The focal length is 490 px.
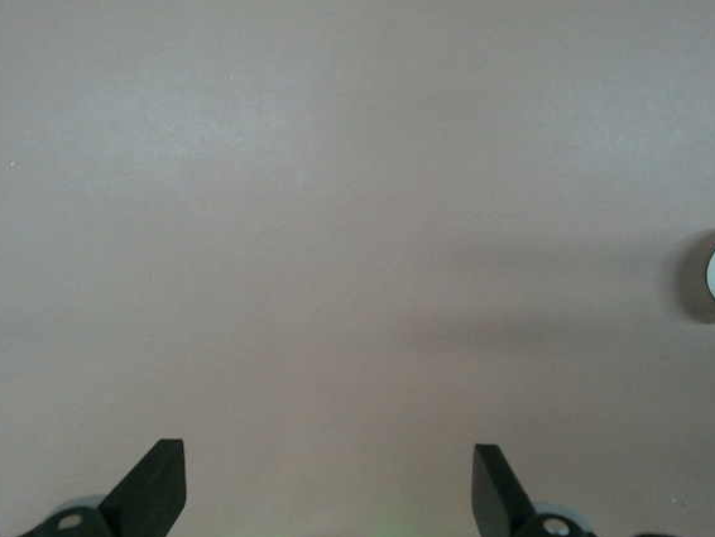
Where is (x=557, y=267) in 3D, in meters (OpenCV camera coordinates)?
(0.248, -0.001, 0.605)

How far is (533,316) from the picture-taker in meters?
0.616

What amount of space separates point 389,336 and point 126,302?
1.110 feet

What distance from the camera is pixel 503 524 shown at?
11.5 cm

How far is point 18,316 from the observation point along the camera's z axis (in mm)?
628

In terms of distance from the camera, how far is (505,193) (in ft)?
1.939

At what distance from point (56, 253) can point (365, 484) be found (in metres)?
0.504

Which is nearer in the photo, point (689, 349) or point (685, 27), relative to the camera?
point (685, 27)

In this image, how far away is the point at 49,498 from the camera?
0.674 m

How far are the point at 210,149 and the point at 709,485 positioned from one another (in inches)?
31.10

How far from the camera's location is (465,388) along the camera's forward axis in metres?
0.634

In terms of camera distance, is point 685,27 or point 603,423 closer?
point 685,27

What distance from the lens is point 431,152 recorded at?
585mm

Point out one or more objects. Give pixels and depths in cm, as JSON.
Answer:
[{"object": "table", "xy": [330, 474], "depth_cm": 65.9}]

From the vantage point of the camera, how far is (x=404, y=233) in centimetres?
60.1

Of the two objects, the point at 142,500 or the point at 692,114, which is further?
the point at 692,114

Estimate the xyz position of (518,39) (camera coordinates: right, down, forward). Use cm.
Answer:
(18.3, -25.9, 56.1)

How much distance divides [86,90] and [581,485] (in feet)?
2.652
